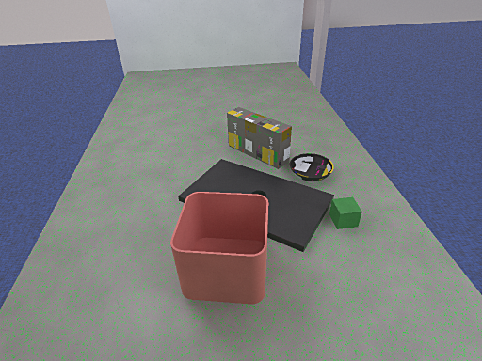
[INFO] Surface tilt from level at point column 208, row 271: 90°
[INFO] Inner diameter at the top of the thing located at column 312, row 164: 69 mm
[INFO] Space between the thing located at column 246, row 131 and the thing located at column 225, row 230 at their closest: 170 mm
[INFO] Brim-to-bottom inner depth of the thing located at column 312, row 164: 11 mm
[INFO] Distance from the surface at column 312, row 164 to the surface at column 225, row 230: 226 mm
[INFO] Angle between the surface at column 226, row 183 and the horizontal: 0°
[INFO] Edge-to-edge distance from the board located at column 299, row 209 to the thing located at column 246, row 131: 32 mm
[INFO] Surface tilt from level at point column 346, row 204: 0°
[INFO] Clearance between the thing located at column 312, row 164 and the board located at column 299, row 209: 17 mm
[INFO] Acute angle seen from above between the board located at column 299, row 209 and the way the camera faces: 58°
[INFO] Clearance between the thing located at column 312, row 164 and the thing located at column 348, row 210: 72 mm
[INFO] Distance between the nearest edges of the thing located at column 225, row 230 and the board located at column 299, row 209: 11 mm
